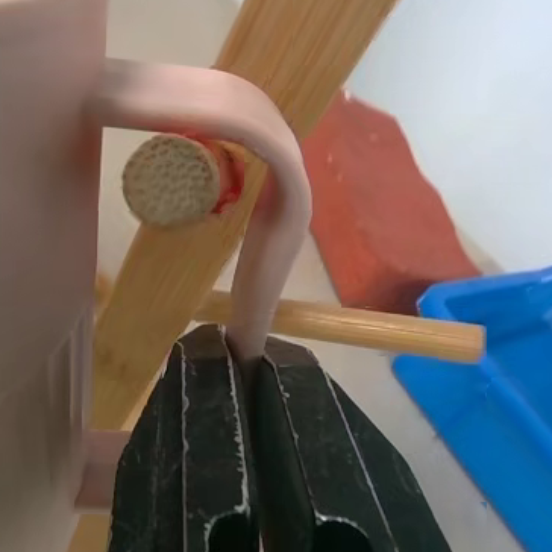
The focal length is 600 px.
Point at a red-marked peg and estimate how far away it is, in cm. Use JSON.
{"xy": [173, 181], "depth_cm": 7.3}
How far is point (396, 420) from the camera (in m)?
0.34
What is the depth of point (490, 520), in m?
0.31
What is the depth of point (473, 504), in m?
0.31
